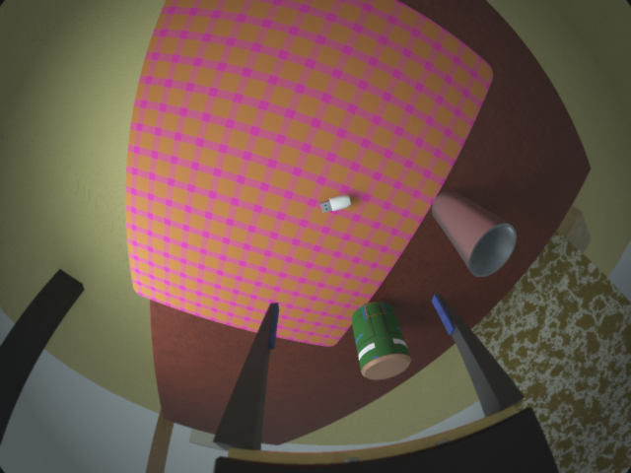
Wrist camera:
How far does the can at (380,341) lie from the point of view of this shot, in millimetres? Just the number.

307

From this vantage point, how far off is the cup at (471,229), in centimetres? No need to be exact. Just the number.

21

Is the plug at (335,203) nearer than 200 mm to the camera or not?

Nope

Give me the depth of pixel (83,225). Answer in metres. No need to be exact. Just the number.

0.92

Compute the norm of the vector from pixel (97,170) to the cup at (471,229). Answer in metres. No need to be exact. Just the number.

1.35

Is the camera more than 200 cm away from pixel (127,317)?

Nope

